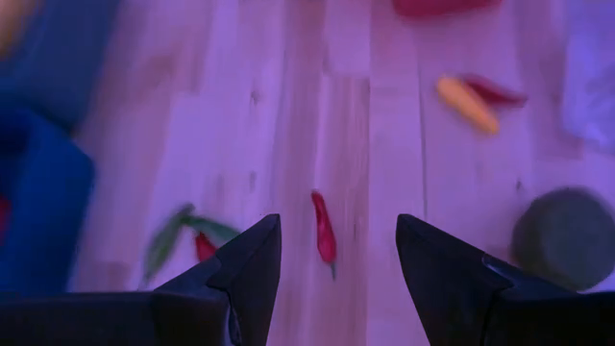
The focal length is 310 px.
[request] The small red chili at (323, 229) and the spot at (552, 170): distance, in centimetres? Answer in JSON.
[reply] {"value_cm": 20}
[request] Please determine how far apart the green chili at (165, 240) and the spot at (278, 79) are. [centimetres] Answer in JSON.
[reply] {"value_cm": 17}
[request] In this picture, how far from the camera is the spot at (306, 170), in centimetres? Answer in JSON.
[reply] {"value_cm": 26}
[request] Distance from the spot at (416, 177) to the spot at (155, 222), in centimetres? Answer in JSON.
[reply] {"value_cm": 21}
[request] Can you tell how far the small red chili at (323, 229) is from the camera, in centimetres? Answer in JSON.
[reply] {"value_cm": 23}
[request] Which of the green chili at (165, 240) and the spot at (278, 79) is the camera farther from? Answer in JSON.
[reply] {"value": "spot at (278, 79)"}
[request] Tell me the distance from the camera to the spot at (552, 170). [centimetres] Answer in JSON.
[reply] {"value_cm": 25}
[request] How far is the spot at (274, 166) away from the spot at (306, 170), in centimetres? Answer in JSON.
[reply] {"value_cm": 3}
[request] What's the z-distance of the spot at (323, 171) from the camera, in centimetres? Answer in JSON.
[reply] {"value_cm": 26}
